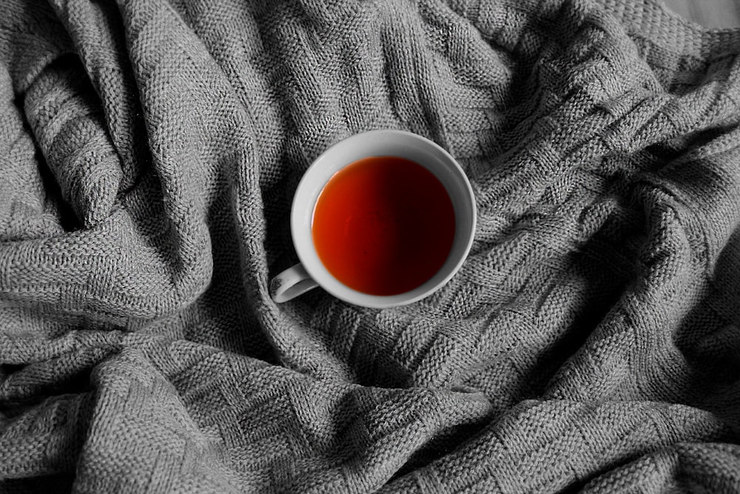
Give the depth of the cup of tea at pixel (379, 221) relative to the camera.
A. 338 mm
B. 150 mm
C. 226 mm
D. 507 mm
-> D
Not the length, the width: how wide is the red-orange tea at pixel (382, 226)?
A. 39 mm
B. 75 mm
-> B
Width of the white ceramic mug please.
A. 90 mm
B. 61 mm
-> A
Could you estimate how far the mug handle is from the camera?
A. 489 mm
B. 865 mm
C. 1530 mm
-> A
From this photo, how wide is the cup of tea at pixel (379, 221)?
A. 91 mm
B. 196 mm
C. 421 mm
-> A
